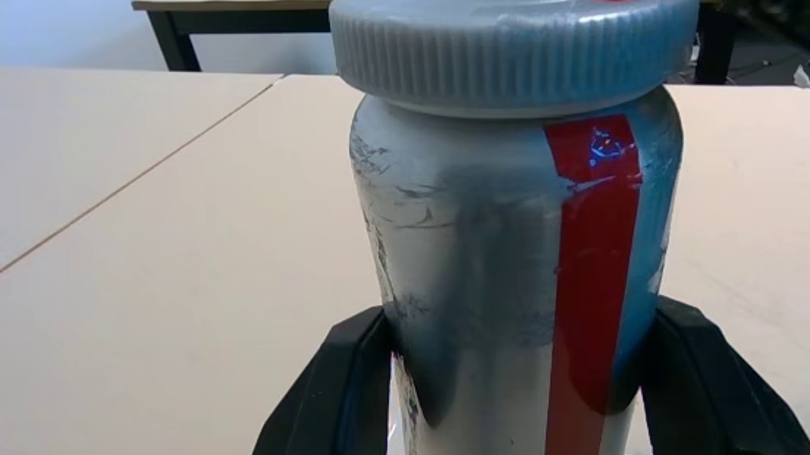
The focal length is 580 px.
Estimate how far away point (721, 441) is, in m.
0.083
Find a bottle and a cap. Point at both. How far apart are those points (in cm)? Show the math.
Bottle: at (517, 134), depth: about 7.9 cm
Cap: at (543, 37), depth: about 6.9 cm
Difference across the image: about 0.9 cm
Depth difference = 7.9 - 6.9 = 1.0 cm
Total distance = sqrt(difference across the image^2 + depth difference^2) = sqrt(0.9^2 + 1.0^2) = 1.3 cm
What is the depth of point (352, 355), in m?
0.103
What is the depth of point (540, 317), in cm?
9.2
